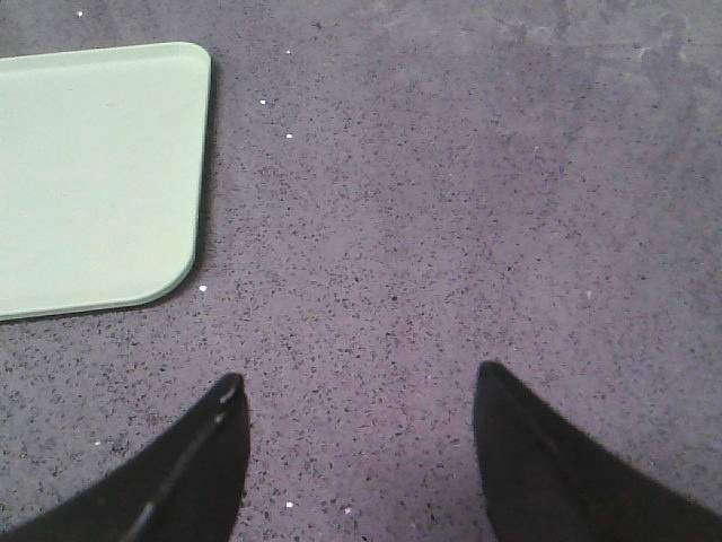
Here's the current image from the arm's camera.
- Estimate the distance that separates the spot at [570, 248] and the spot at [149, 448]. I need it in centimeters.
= 31.3
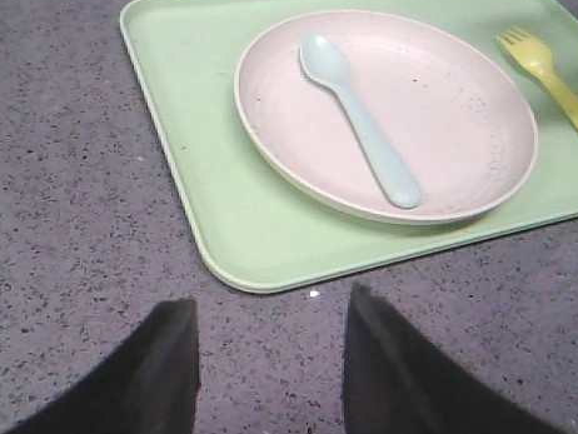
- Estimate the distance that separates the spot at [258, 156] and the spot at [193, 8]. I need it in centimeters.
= 15.9
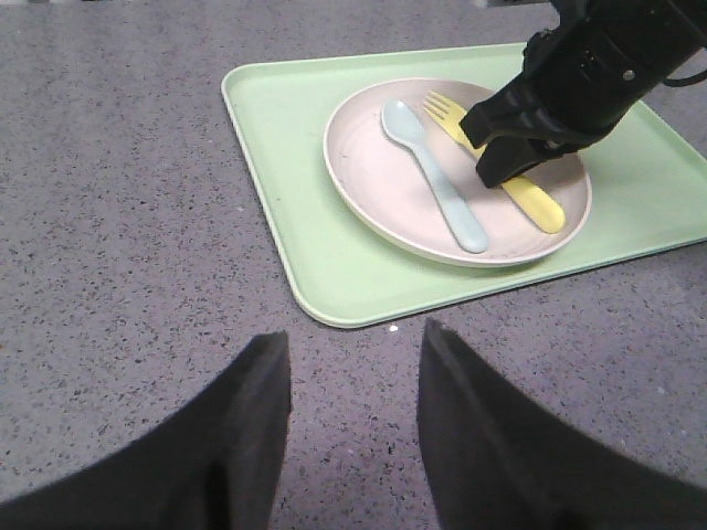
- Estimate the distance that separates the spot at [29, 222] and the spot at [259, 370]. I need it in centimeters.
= 31.1
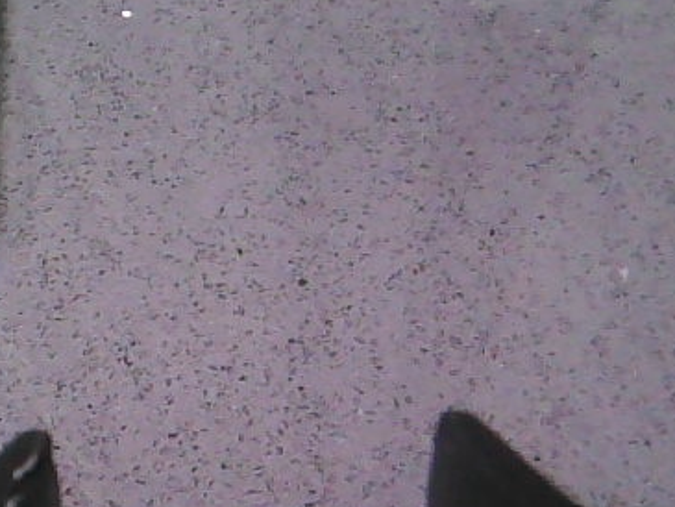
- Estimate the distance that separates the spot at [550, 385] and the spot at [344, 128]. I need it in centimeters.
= 13.1
